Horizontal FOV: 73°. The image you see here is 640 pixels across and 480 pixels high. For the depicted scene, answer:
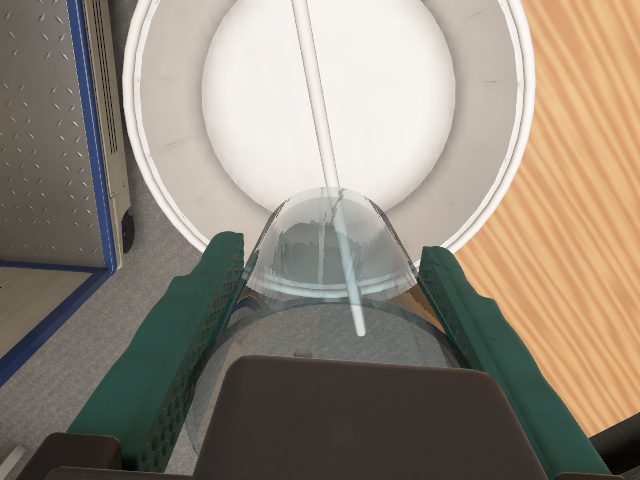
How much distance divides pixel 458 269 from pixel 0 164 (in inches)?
36.87

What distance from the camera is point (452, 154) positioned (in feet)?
1.69

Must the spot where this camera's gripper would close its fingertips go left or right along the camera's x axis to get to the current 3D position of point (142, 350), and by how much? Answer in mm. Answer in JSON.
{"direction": "left", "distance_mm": 45}

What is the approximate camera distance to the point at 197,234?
18.23 inches

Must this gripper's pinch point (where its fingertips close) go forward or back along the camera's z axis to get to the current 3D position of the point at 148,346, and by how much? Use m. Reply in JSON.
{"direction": "back", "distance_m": 0.070}

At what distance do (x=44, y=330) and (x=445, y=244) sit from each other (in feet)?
2.07

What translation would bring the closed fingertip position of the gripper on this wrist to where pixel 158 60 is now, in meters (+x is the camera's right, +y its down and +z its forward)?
(-0.162, -0.183, 0.254)

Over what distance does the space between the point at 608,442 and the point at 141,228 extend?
56.17 inches

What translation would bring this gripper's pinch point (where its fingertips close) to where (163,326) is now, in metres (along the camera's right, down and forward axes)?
(-0.043, 0.014, -0.063)

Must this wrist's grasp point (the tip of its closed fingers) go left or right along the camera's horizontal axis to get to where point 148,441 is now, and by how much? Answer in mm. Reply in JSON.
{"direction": "left", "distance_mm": 36}

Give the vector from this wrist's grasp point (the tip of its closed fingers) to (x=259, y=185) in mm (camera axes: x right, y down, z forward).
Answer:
(-83, -78, 391)

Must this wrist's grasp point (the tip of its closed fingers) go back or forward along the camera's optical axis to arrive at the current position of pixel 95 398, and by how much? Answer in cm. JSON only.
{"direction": "back", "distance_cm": 8.5}

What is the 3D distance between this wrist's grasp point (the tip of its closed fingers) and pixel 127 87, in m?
0.33

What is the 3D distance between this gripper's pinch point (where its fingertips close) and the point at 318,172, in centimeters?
39.3

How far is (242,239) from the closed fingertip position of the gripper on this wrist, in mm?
35

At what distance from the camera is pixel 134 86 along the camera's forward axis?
1.327 feet

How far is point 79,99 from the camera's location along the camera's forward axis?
0.76m

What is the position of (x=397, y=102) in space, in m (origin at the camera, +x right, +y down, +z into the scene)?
(0.092, -0.164, 0.515)

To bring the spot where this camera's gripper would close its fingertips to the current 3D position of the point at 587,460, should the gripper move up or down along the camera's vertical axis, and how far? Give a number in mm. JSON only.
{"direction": "down", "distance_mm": 32}

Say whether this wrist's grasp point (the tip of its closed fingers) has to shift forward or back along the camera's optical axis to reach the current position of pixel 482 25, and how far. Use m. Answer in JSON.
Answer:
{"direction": "forward", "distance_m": 0.246}
